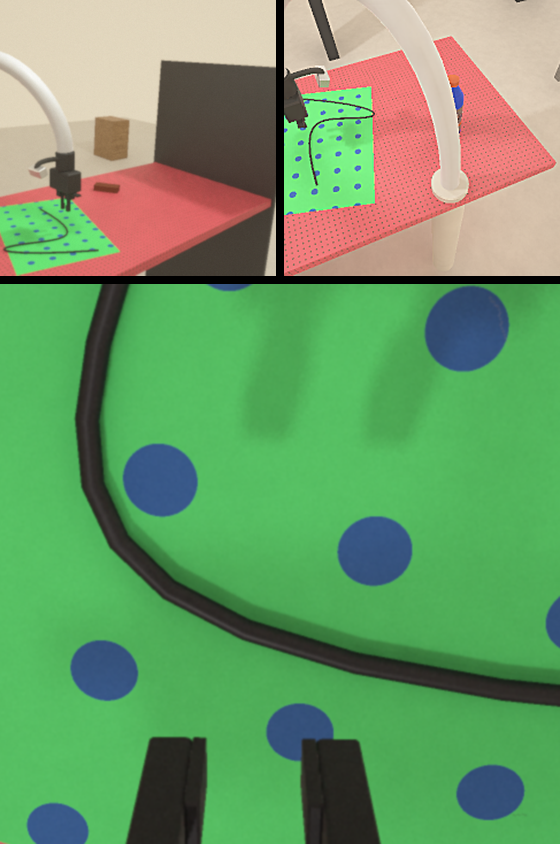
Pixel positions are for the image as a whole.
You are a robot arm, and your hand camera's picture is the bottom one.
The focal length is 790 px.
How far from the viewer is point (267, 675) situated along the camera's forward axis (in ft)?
0.650

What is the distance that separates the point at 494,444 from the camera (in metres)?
0.177

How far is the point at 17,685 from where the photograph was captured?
20.1cm

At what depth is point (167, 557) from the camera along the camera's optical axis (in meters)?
0.188

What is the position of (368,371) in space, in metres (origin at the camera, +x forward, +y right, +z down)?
(0.171, 0.019, -0.041)

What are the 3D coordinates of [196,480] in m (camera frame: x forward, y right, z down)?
(0.181, -0.019, -0.019)

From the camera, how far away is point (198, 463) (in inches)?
7.06

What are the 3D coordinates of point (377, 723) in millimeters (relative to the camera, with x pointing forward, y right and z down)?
(202, 25, 40)

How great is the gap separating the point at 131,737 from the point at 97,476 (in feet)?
0.235

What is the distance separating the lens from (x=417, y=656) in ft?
0.641

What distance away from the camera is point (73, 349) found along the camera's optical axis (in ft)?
0.560

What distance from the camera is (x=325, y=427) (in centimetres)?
17.6

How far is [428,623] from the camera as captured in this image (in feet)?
0.631
